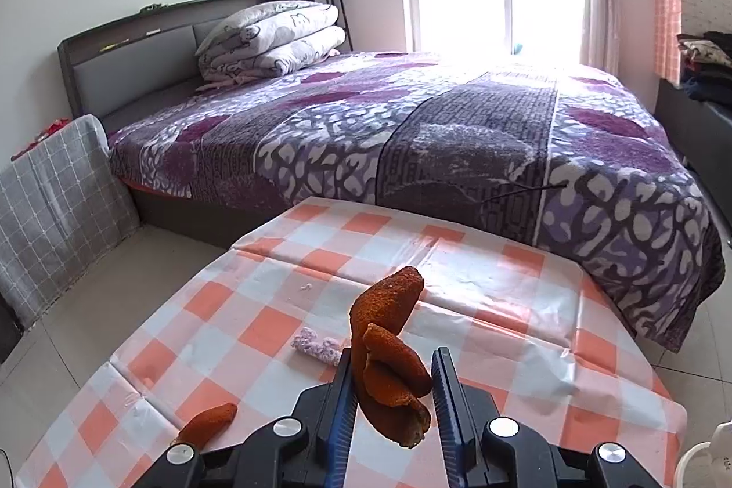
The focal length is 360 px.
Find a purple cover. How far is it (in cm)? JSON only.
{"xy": [432, 144], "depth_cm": 53.1}
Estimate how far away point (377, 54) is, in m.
1.712
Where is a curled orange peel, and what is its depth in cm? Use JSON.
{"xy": [386, 318], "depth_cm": 11.2}
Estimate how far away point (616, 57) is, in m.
1.584
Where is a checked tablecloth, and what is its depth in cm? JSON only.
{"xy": [519, 307], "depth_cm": 37.1}
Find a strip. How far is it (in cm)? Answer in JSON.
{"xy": [316, 344], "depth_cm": 34.4}
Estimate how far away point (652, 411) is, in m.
0.262
